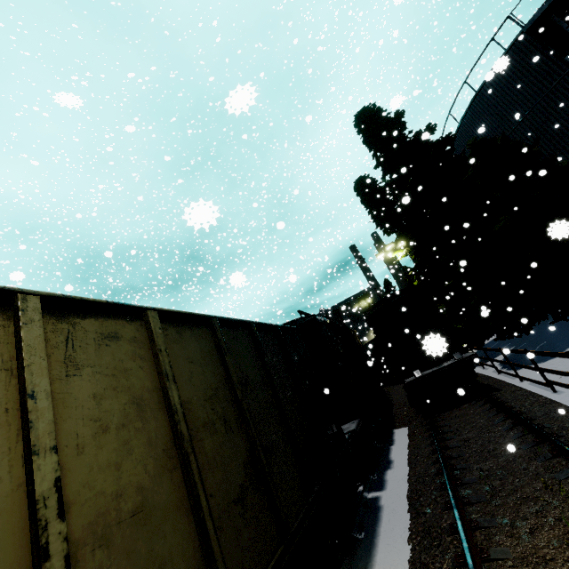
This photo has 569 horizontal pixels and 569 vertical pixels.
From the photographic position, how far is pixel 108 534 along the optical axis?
6.23 feet

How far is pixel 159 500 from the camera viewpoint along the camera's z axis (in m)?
2.29

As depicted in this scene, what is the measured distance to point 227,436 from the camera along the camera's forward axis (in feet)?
10.9

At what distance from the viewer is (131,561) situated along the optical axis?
193 cm

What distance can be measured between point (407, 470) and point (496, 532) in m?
3.77

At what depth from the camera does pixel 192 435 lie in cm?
290

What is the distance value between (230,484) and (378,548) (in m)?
3.82

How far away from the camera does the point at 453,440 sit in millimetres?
7949

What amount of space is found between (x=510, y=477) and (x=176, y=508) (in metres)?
6.03

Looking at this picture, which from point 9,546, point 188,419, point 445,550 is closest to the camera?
point 9,546

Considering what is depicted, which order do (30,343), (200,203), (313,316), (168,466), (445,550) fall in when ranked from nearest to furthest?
(200,203)
(30,343)
(168,466)
(445,550)
(313,316)

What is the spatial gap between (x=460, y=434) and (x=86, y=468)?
9.45m

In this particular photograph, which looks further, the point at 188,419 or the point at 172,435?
the point at 188,419

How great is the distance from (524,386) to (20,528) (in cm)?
1345

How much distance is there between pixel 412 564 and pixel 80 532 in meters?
4.95

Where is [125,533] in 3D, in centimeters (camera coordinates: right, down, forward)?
(-111, 174, 198)

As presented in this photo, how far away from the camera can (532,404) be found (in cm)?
809

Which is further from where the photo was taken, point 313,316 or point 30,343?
point 313,316

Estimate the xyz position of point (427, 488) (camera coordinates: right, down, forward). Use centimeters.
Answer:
(309, 442, 616)

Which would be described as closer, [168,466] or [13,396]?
[13,396]

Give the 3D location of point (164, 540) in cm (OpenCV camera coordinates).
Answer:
(-92, 196, 218)

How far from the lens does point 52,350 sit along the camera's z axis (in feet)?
7.09

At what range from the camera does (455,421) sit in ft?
30.7
